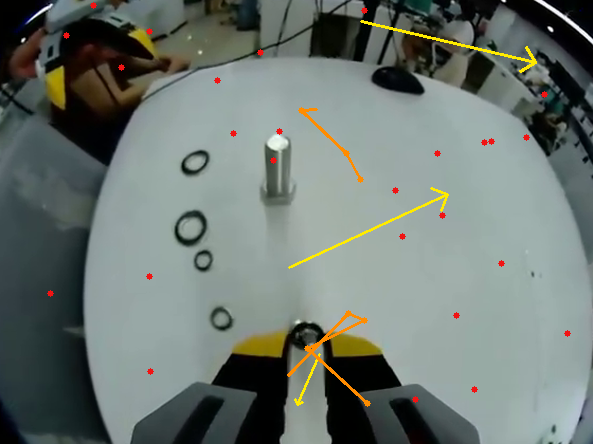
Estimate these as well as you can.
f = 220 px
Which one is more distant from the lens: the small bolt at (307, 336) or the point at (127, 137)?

The point at (127, 137)

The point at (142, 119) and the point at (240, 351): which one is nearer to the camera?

The point at (240, 351)

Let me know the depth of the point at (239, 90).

11.5 inches

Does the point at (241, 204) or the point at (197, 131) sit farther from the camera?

The point at (197, 131)

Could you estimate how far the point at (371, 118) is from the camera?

10.9 inches

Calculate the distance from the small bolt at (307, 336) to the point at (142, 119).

14.5 inches

